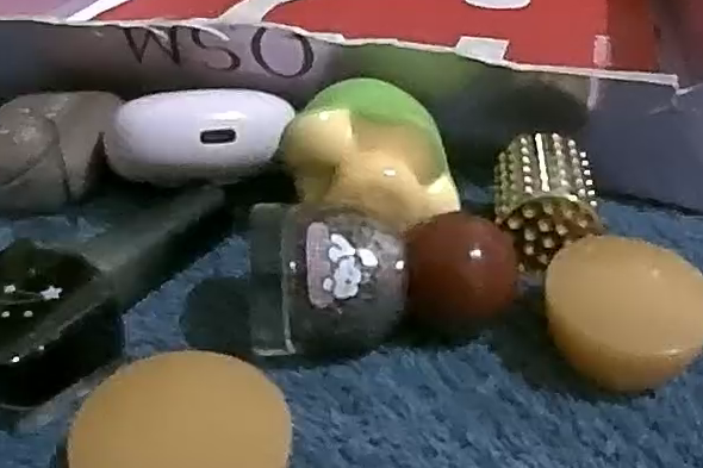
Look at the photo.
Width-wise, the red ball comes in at 24 mm.
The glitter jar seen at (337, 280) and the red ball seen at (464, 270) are 27 mm apart.
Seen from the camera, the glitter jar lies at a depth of 137 mm.
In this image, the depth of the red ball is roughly 146 mm.
